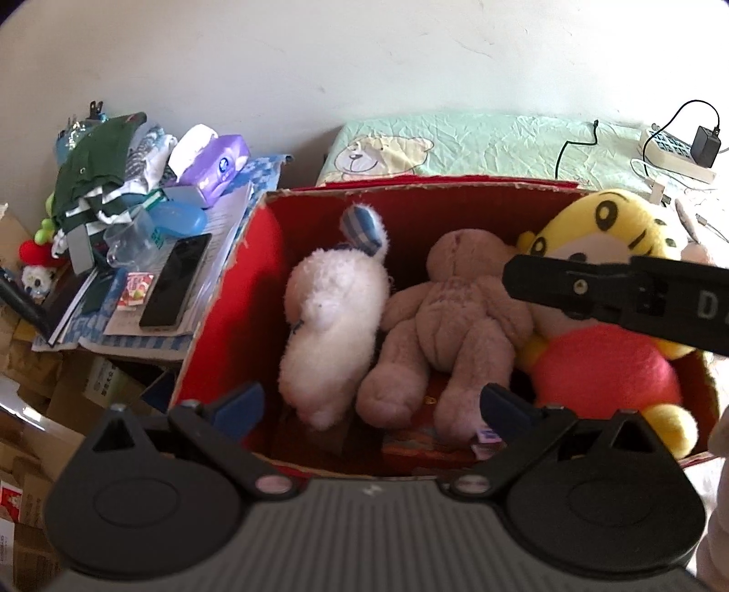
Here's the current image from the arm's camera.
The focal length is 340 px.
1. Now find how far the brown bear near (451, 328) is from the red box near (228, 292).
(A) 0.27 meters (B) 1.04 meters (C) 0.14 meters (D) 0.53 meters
C
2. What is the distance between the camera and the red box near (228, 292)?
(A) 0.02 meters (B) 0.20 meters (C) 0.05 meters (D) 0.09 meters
B
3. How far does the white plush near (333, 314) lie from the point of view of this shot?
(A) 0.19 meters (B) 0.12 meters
A
